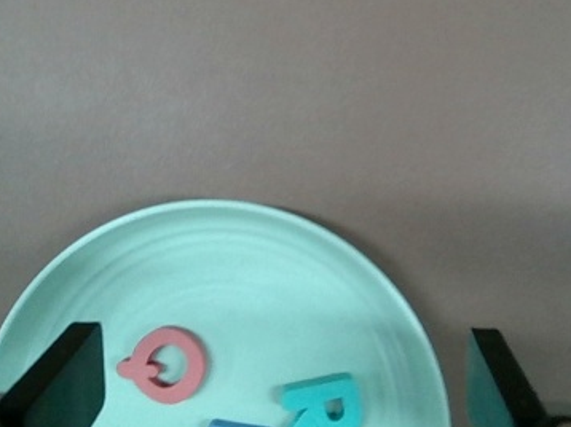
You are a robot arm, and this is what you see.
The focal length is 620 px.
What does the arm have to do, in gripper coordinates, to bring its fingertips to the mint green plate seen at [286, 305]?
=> 0.8 centimeters to the left / 2.9 centimeters down / 11.2 centimeters forward
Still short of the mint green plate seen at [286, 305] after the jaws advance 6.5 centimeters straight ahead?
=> Yes
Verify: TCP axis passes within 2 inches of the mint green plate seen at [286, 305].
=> Yes
